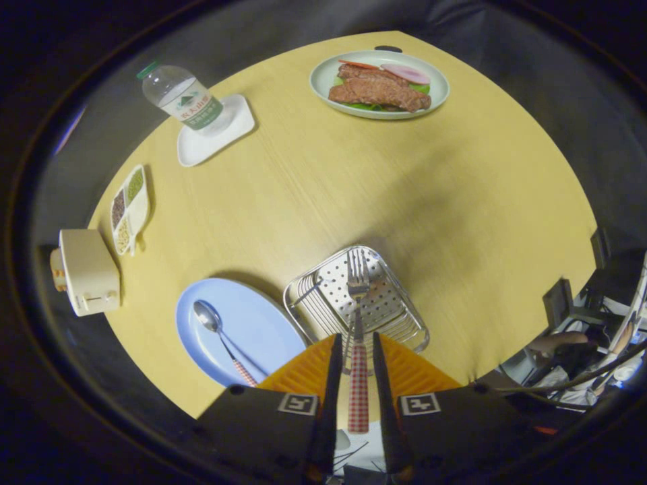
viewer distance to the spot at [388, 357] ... 10.0 centimeters.
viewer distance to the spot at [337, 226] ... 25.3 centimeters.
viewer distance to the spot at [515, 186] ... 20.9 centimeters.
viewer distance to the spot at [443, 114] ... 23.8 centimeters.
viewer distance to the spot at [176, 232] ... 28.9 centimeters.
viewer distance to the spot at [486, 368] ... 19.5 centimeters.
